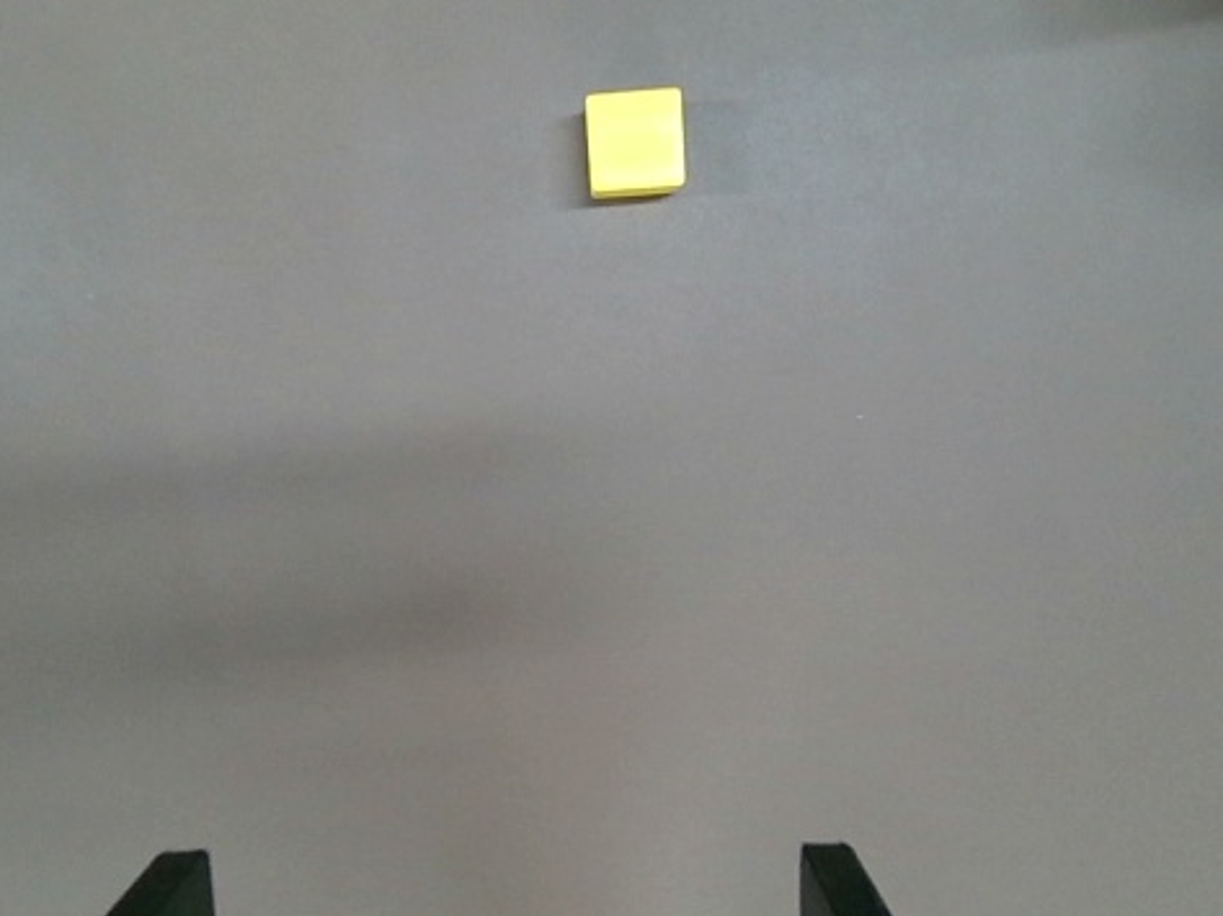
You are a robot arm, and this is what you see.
Edge to edge, the yellow block spans 48 mm.
The scene depth at the yellow block is 509 mm.
